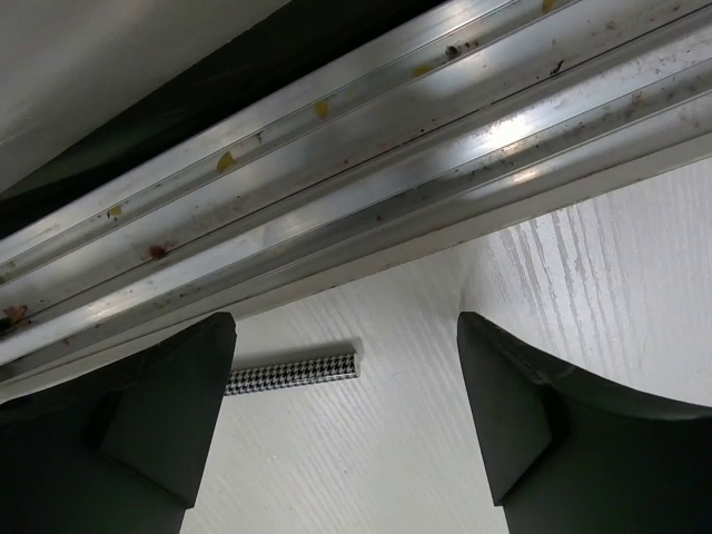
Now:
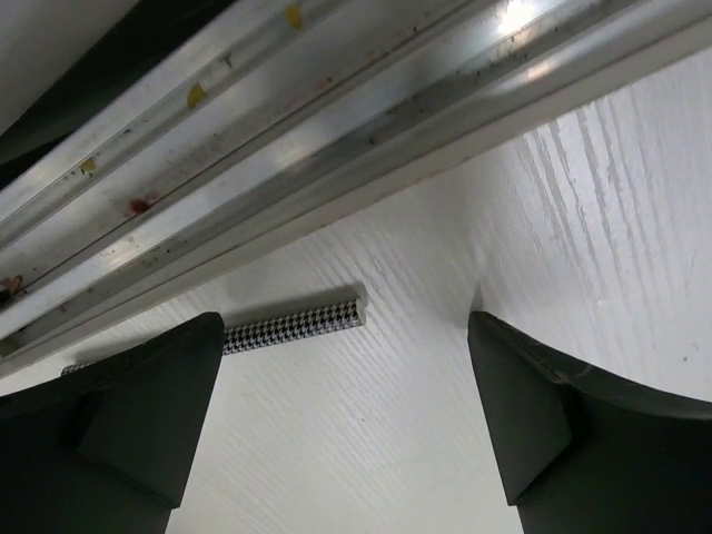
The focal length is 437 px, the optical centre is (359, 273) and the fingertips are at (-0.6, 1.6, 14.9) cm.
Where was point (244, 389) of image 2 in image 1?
[236, 433]
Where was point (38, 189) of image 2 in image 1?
[64, 228]
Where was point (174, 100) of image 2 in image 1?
[206, 164]
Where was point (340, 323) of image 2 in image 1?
[338, 372]
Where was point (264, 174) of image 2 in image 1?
[283, 236]
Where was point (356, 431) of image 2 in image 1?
[337, 483]
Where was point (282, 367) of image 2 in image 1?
[276, 413]
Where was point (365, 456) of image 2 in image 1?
[343, 510]
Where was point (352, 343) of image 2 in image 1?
[344, 394]
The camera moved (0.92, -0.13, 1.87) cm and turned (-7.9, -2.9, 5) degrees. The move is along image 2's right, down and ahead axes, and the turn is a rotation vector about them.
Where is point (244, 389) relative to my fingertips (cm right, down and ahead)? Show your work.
Match in image 1: (236, 433)
Lens distortion: small
With the camera's turn undone = (236, 433) rotated by (7.9, 2.9, -5) degrees = (275, 375)
Disparity in x = 275 - 244 = 31 px
Pixels from centre = 275 - 359 = -84 px
Depth = (focal length × move right - pixels from centre × move ahead) / disparity = (437 × 0.92 - (-84) × 1.87) / 31 = (402.04 - (-157.08)) / 31 = 559.12 / 31 = 18.0 cm
Right of the camera = (x - centre x) × depth / focal length = (244 - 359) × 18.0 / 437 = -4.7 cm
Down from the camera = (y - centre y) × depth / focal length = (389 - 273) × 18.0 / 437 = 4.8 cm
From the fingertips = (right, down, depth) - fingertips = (-4.7, 4.8, 18.0) - (-0.6, 1.6, 14.9) = (-4.1, 3.2, 3.1) cm
Would the fingertips close on that exact spot? no
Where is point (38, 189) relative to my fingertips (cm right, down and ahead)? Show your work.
Match in image 1: (64, 228)
Lens distortion: small
With the camera's turn undone = (64, 228) rotated by (7.9, 2.9, -5) degrees = (84, 193)
Disparity in x = 84 - 38 = 46 px
Pixels from centre = 84 - 359 = -275 px
Depth = (focal length × move right - pixels from centre × move ahead) / disparity = (437 × 0.92 - (-275) × 1.87) / 46 = (402.04 - (-514.25)) / 46 = 916.29 / 46 = 19.9 cm
Right of the camera ≈ -14.8 cm
Down from the camera ≈ -3.9 cm
From the fingertips = (right, down, depth) - fingertips = (-14.8, -3.9, 19.9) - (-0.6, 1.6, 14.9) = (-14.2, -5.5, 5.0) cm
Would the fingertips close on that exact spot? no
